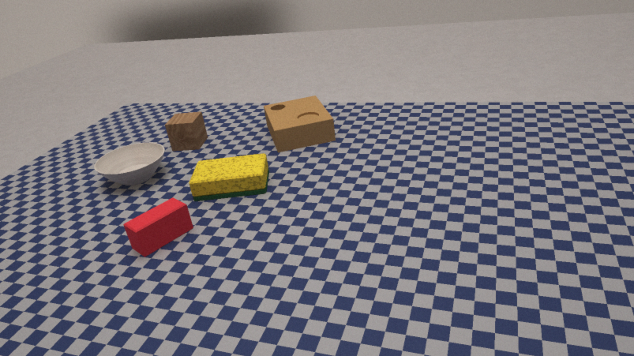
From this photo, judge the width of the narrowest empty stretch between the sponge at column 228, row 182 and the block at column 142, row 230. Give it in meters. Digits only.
0.041
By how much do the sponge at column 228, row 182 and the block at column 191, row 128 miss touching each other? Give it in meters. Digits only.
0.095
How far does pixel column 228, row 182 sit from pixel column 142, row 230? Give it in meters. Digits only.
0.118
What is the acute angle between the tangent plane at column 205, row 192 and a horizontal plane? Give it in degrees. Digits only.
87
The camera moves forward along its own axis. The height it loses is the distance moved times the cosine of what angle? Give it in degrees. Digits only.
61
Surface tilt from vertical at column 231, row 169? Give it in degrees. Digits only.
90
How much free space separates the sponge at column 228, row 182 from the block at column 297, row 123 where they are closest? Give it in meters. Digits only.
0.052
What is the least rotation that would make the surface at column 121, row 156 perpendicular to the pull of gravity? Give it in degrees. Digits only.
53
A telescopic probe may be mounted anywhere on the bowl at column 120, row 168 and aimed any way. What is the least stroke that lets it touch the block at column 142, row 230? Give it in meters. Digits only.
0.102
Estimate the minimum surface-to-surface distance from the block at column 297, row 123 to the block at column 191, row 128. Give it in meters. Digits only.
0.090
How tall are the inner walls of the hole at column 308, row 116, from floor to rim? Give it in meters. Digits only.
0.003
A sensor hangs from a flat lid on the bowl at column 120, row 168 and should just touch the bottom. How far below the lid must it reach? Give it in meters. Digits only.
0.023
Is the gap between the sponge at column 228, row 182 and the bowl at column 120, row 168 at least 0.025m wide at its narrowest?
Yes
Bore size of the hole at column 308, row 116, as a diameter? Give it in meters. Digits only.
0.030
